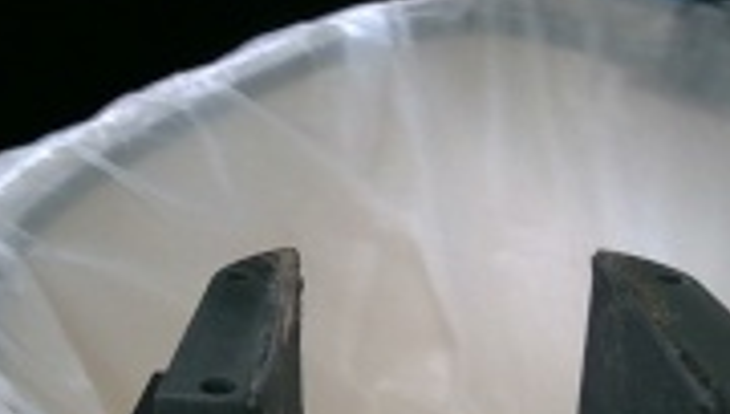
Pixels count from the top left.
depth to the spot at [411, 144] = 29 centimetres.
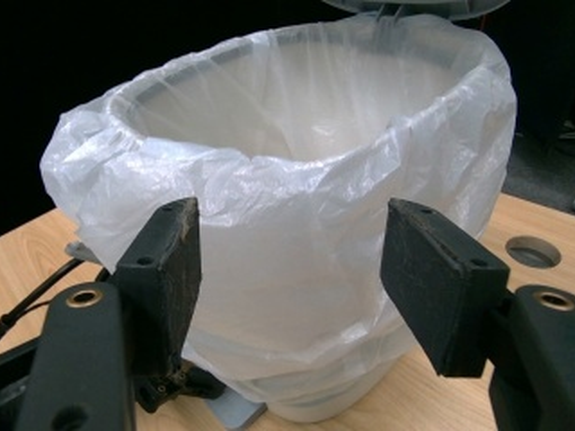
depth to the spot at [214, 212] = 13 centimetres.
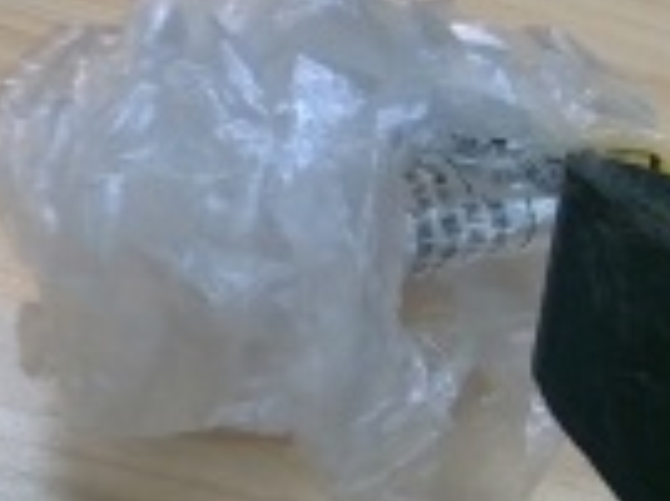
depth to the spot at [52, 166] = 13 centimetres.
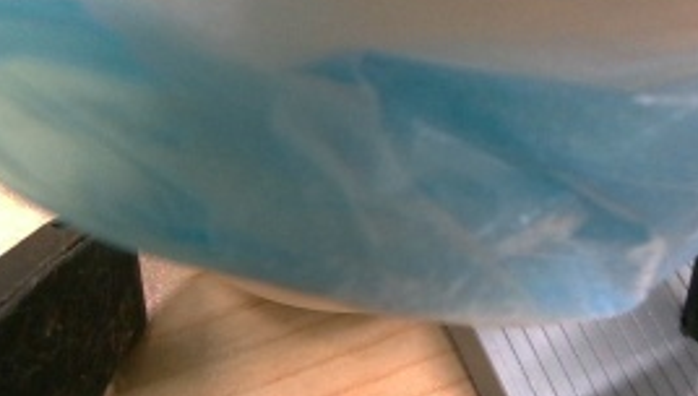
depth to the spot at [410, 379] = 10 centimetres.
